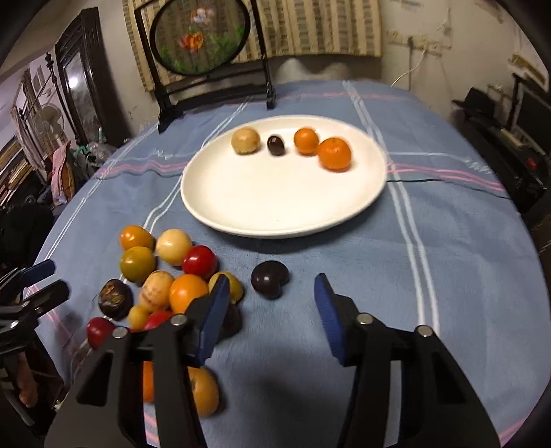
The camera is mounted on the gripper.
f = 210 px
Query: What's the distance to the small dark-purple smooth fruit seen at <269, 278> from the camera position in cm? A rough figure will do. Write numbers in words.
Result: sixteen centimetres
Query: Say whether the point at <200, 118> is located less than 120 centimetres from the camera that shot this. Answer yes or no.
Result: yes
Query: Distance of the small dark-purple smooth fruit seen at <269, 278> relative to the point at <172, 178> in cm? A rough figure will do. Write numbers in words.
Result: twenty-six centimetres
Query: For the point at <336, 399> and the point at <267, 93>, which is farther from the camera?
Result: the point at <267, 93>
